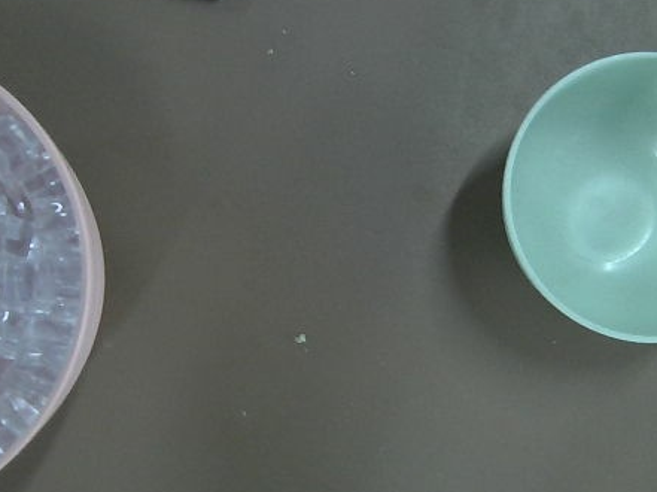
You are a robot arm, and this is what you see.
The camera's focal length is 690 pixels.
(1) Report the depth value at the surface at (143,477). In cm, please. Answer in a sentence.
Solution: The picture puts the surface at (143,477) at a depth of 36.4 cm.
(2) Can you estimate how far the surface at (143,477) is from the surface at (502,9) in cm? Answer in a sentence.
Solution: The surface at (502,9) and the surface at (143,477) sit about 31.8 cm from each other.
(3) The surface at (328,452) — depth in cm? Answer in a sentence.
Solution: The distance from the camera to the surface at (328,452) is 36.2 cm.
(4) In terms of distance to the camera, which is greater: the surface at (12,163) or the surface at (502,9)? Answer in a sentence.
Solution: Comparing the surface at (12,163) with the surface at (502,9), the object at greater depth is the surface at (502,9).
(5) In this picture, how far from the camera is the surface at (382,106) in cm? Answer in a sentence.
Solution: The camera is separated from the surface at (382,106) by 37.6 cm.
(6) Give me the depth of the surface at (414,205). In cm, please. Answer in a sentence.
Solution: The camera sees the surface at (414,205) at a depth of 37.1 cm.
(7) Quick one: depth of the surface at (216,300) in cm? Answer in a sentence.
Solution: The camera sees the surface at (216,300) at a depth of 37.1 cm.
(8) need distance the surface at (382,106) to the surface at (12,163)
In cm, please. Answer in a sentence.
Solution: The distance of the surface at (382,106) from the surface at (12,163) is about 18.5 cm.
